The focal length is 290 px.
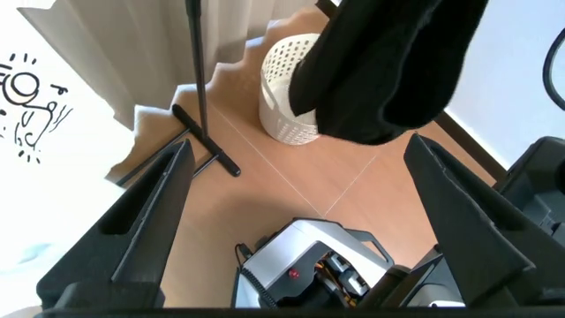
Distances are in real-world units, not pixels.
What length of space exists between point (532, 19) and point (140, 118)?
4.929ft

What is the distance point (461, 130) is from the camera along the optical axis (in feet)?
4.812

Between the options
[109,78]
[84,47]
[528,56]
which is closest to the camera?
[84,47]

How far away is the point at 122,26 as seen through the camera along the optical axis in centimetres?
72.8

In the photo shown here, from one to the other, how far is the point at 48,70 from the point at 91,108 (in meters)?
0.140

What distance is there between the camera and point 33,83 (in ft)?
1.425

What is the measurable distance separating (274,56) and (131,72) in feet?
1.708

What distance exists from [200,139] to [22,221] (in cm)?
85.8

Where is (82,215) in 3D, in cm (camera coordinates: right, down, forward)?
(-36.9, 10.4, 53.7)

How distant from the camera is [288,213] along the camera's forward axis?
4.049ft

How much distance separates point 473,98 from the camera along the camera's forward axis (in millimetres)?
1321

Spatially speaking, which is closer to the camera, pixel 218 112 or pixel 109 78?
pixel 109 78

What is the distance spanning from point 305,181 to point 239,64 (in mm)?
641

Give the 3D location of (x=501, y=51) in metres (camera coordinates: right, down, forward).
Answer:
(0.862, -0.418, 1.113)

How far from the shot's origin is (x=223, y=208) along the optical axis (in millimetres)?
1185

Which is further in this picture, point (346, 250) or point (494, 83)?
point (494, 83)

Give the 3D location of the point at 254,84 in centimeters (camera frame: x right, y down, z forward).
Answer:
(-11.9, -35.8, 137.7)

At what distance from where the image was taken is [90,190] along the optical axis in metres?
0.562

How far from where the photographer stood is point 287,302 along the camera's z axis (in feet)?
2.974

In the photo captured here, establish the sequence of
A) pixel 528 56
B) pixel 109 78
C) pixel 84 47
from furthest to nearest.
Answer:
pixel 528 56 → pixel 109 78 → pixel 84 47

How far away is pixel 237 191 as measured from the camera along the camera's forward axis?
1.215m

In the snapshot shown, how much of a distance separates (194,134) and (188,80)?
228 mm

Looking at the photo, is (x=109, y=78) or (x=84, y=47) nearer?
(x=84, y=47)
